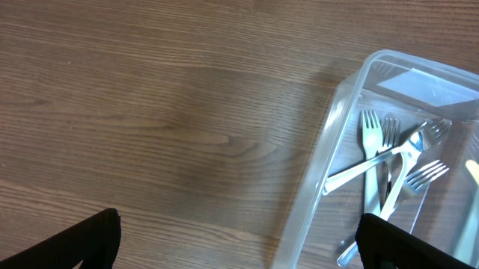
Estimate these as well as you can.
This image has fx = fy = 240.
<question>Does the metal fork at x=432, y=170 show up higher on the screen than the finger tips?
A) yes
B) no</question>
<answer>A</answer>
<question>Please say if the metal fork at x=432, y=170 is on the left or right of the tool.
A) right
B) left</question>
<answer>A</answer>
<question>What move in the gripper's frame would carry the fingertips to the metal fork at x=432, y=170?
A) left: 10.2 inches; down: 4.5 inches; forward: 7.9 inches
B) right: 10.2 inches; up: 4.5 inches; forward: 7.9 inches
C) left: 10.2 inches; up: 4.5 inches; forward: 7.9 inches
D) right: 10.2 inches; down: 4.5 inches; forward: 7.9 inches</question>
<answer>D</answer>
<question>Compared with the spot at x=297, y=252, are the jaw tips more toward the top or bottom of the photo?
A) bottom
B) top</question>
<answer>B</answer>
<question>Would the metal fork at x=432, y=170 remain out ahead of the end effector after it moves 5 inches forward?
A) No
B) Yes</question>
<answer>B</answer>
